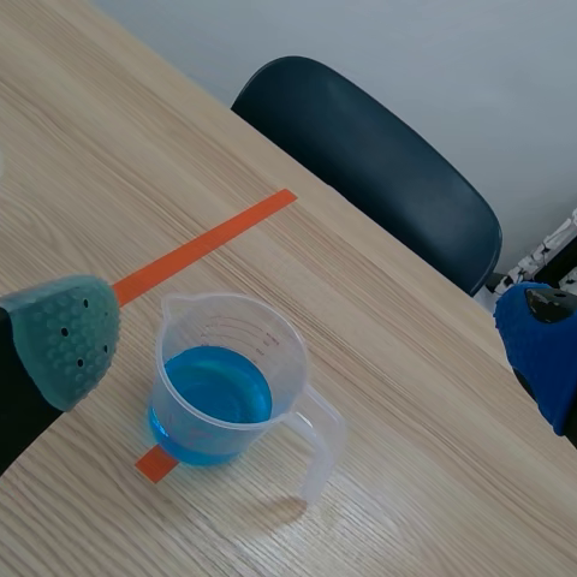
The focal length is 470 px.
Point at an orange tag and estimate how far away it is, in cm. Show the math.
Location: (156, 463)
Edges: (146, 453), (166, 473)
Apparent span = √((166 - 146)² + (473 - 453)²) = 28 px
Physical span ≈ 1.9 cm
Depth = focal length · physical span / apparent span = 470 · 1.9 / 28 = 31.9 cm
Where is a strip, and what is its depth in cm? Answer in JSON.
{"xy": [161, 269], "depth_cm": 39.9}
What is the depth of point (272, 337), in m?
0.32
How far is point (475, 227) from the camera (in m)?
0.61
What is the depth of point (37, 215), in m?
0.38
